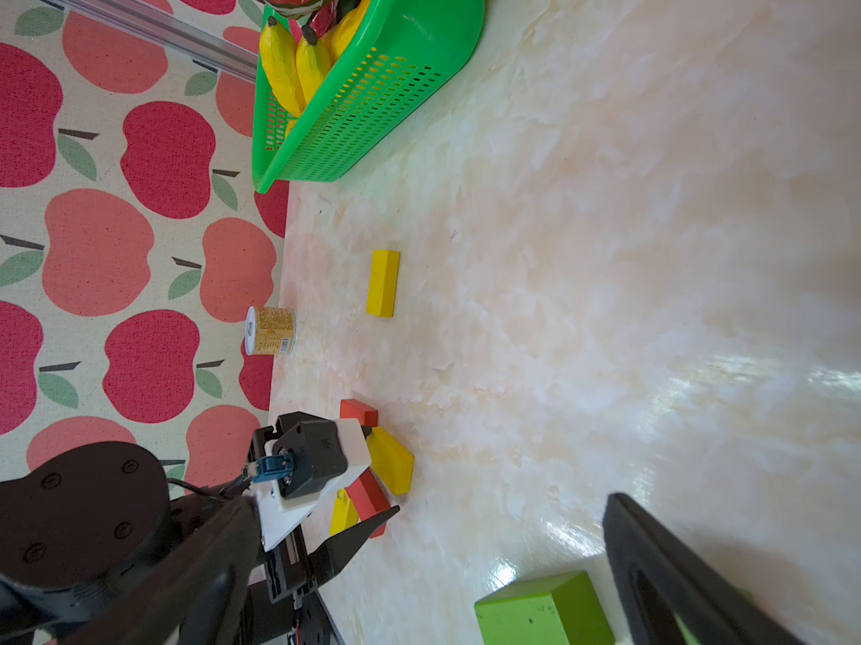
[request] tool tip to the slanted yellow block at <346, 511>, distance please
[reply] 32.7 cm.
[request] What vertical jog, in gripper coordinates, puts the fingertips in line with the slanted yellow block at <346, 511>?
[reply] 25.4 cm down.
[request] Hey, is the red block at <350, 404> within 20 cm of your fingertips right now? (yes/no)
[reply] No.
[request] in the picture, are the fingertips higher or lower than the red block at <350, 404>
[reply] Lower.
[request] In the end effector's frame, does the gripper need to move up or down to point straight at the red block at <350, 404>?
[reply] Down.
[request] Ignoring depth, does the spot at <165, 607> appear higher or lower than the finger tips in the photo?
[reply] Lower.
